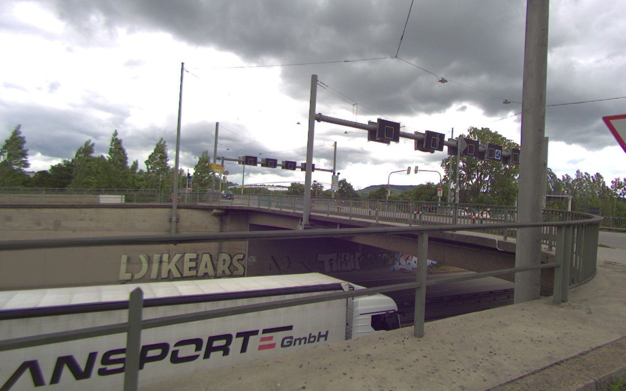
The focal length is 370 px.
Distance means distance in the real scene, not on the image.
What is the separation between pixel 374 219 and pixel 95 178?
42.4 meters

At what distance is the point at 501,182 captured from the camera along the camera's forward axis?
7397cm

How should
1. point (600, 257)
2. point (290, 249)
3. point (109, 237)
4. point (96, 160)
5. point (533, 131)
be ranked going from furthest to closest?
point (96, 160)
point (290, 249)
point (109, 237)
point (600, 257)
point (533, 131)

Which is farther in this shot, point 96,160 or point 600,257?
point 96,160

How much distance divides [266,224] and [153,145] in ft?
56.0

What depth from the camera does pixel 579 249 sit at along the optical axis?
16.6 ft

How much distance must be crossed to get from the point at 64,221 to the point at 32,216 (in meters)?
1.94

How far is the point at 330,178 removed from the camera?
196ft

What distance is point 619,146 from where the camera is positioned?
6841 mm

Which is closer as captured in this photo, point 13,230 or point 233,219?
point 13,230

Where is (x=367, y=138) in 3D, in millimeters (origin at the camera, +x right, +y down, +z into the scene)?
(3564, -3607, 23672)

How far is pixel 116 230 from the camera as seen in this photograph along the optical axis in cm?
2990

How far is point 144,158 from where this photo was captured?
4221 centimetres

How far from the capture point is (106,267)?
29.6 metres

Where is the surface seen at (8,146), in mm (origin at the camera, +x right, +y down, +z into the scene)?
(-28374, -4439, 35308)

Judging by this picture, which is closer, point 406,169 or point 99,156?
point 99,156

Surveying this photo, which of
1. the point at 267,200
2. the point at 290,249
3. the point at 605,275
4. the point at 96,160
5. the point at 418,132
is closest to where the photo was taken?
the point at 605,275

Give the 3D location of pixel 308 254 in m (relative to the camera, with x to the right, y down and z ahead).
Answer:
(-0.38, 5.81, 37.82)

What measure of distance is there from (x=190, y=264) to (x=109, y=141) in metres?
22.3

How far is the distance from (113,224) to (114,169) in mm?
17037

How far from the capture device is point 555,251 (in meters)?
4.58

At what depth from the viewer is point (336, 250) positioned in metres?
39.5

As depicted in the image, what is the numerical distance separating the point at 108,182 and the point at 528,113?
48610mm
